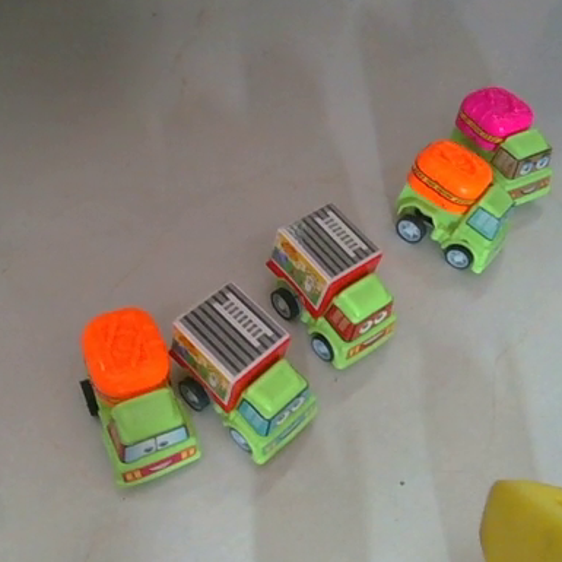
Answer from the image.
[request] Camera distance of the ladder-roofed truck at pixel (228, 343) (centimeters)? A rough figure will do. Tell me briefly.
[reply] 18 cm, roughly.
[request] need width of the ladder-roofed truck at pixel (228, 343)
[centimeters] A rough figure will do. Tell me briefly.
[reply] 3 cm, roughly.
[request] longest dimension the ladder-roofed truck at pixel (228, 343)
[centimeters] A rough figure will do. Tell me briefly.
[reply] Around 6 cm, longest side.
